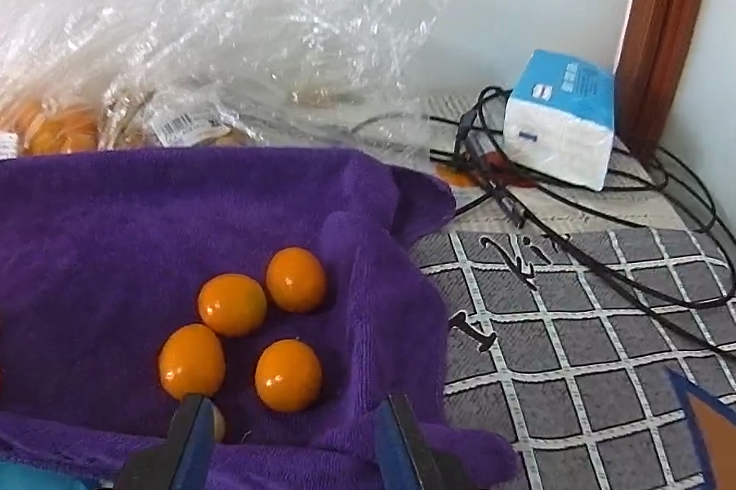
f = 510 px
The breadth of the orange oval fruit at 233,300 is about 1.3 in.
Measured from the camera, the egg-shaped orange fruit at 192,363 is 8.8 in away.
The orange oval fruit at 233,300 sits 9.6 in from the camera.
